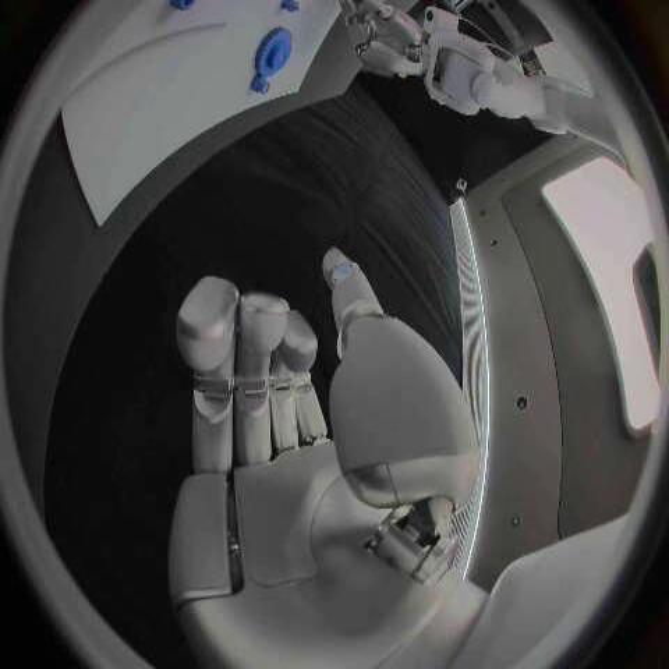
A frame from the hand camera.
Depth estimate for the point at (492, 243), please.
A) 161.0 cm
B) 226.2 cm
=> A)
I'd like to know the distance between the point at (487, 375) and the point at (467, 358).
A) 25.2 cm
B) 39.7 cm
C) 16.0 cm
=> A)
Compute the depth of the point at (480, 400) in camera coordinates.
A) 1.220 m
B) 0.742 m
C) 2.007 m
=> A)
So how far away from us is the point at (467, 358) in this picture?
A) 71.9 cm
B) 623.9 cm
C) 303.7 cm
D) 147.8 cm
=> D)
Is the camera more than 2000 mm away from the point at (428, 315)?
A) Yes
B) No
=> B)
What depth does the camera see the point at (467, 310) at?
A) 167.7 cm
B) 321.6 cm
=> A)
